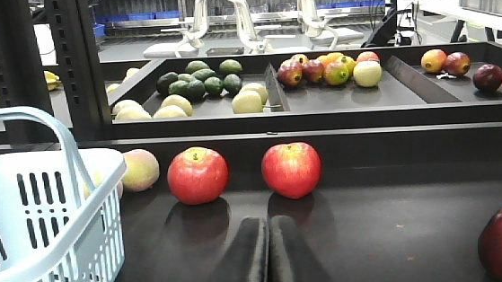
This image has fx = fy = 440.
Operator: tool tip to the basket at (51, 247), distance please
Report lengths in cm. Answer in JSON.
Robot: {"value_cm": 30.9}
